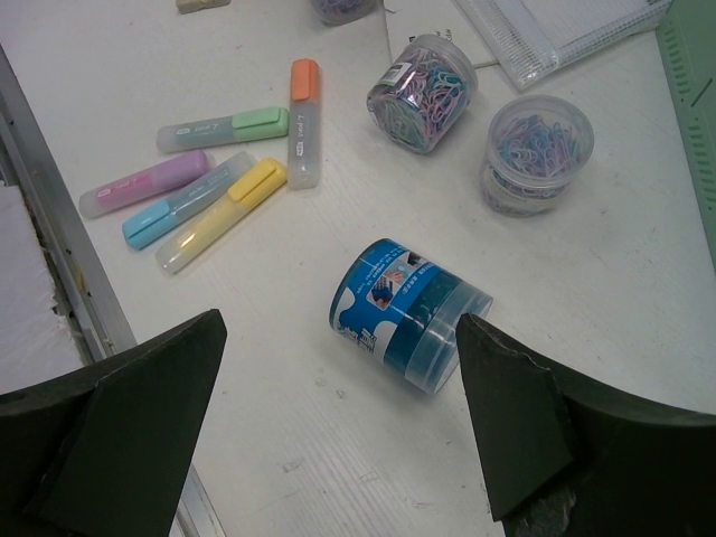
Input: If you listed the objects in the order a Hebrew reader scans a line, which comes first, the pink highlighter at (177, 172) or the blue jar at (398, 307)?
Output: the blue jar
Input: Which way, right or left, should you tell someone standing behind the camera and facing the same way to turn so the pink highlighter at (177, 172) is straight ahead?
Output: left
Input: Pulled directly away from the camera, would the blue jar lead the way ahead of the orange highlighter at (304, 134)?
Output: no
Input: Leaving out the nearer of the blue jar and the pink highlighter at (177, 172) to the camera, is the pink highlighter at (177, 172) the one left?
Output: yes
